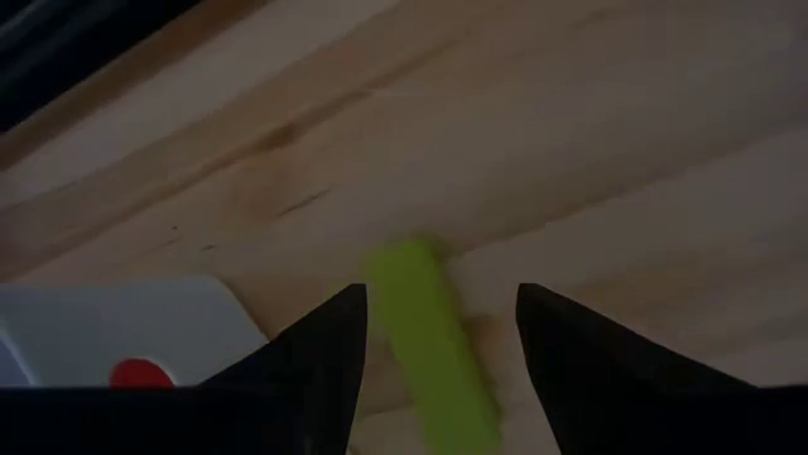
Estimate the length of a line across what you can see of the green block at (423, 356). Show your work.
Real size ~ 2.6 cm
Edge pixels: (400, 366), (465, 338)
Size in the image = sqrt((465 - 400)**2 + (366 - 338)**2) = 71 px
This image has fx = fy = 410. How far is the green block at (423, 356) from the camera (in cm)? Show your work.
Distance from the camera = focal length * real size / size in the image = 410 * 2.6 / 71 = 15.0 cm
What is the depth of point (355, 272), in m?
0.155
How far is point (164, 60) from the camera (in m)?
0.171
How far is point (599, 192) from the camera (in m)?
0.131
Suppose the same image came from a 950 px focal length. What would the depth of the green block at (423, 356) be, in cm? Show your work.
Distance from the camera = focal length * real size / size in the image = 950 * 2.6 / 71 = 34.8 cm
